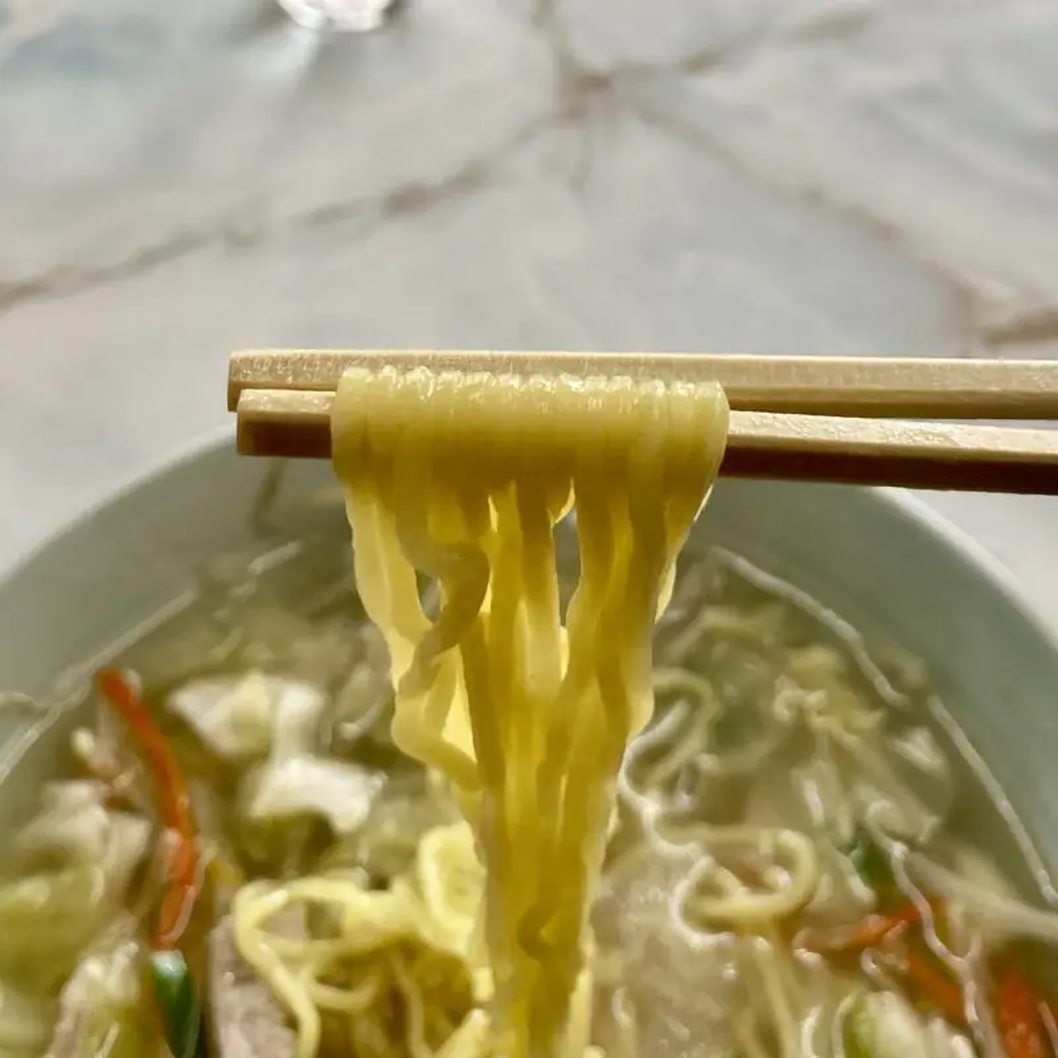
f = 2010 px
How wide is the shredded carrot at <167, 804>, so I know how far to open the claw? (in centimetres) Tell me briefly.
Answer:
Somewhere near 0.5 cm.
